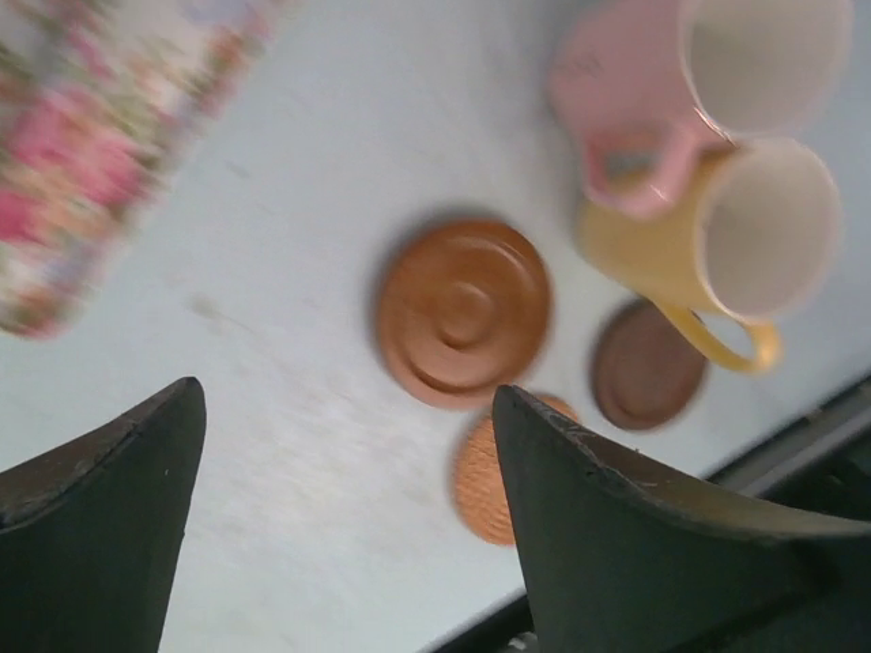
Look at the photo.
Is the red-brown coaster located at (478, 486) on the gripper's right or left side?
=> right
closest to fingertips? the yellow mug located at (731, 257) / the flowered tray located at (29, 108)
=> the flowered tray
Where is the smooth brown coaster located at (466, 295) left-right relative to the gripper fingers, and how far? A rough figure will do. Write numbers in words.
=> right by seven centimetres
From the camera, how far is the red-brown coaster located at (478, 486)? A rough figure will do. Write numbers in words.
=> thirty-six centimetres
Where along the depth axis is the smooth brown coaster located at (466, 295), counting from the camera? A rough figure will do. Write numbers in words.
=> thirty-three centimetres
